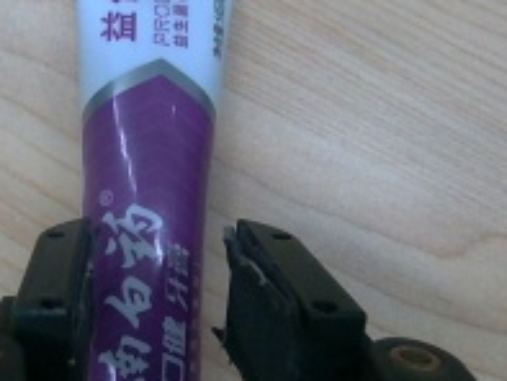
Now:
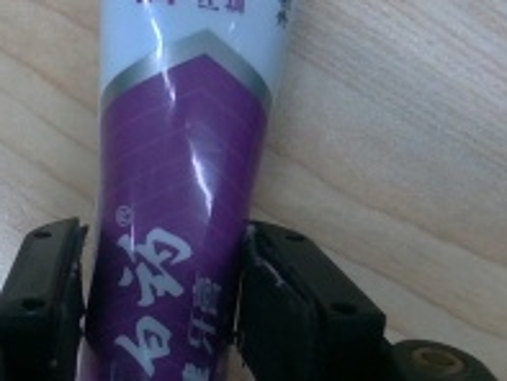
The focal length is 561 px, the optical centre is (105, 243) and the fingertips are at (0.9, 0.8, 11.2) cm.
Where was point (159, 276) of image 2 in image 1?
[138, 243]
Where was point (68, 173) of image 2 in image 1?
[54, 190]
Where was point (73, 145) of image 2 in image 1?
[58, 166]
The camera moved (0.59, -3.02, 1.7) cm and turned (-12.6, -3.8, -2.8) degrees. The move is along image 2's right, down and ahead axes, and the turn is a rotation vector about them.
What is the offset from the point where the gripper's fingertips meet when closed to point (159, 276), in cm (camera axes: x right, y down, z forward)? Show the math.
In image 1: (138, 243)
Lens distortion: small
Corrected for the turn = (138, 243) rotated by (12.6, 3.8, 2.8) degrees = (180, 120)
Disparity in y = 120 - 276 = -156 px
Pixels from centre = 120 - 243 = -123 px
Depth = (focal length · move down - pixels from centre · move ahead) / disparity = (561 · (-3.02) - (-123) · 1.7) / (-156) = (-1694.22 - (-209.1)) / (-156) = -1485.12 / (-156) = 9.5 cm
Right of the camera = (x - centre x) · depth / focal length = (159 - 105) · 9.5 / 561 = 0.9 cm
Down from the camera = (y - centre y) · depth / focal length = (276 - 243) · 9.5 / 561 = 0.6 cm
From the fingertips = (right, down, depth) - fingertips = (0.9, 0.6, 9.5) - (0.9, 0.8, 11.2) = (0.0, -0.2, -1.7) cm
Between the fingers? yes
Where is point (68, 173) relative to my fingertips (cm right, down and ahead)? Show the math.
In image 1: (54, 190)
Lens distortion: small
Corrected for the turn = (54, 190) rotated by (12.6, 3.8, 2.8) degrees = (96, 60)
Disparity in y = 60 - 173 = -113 px
Pixels from centre = 60 - 243 = -183 px
Depth = (focal length · move down - pixels from centre · move ahead) / disparity = (561 · (-3.02) - (-183) · 1.7) / (-113) = (-1694.22 - (-311.1)) / (-113) = -1383.12 / (-113) = 12.2 cm
Right of the camera = (x - centre x) · depth / focal length = (68 - 105) · 12.2 / 561 = -0.8 cm
Down from the camera = (y - centre y) · depth / focal length = (173 - 243) · 12.2 / 561 = -1.5 cm
From the fingertips = (right, down, depth) - fingertips = (-0.8, -1.5, 12.2) - (0.9, 0.8, 11.2) = (-1.7, -2.3, 1.0) cm
Between the fingers? no
